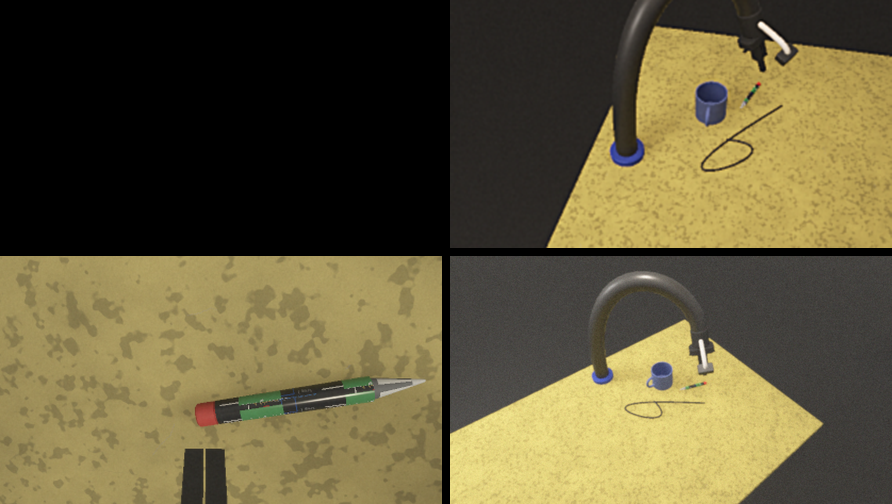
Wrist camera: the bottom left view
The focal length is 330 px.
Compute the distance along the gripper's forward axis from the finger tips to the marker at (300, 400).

Something like 5.4 cm.

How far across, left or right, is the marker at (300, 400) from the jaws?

Something like 4.9 cm to the right.

